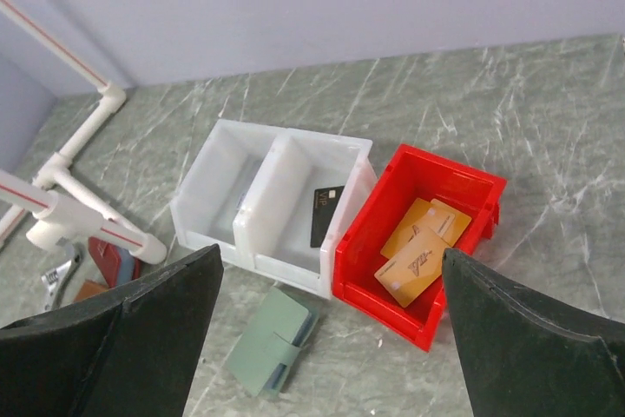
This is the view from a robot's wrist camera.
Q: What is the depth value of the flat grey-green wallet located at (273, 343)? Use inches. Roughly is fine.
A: 16 in
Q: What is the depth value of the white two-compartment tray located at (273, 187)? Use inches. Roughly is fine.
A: 18 in
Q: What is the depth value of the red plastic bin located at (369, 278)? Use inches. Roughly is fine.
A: 18 in
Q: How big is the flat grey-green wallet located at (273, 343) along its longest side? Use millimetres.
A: 110 mm
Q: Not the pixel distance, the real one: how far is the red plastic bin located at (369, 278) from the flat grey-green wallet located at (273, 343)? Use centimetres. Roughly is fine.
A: 13 cm
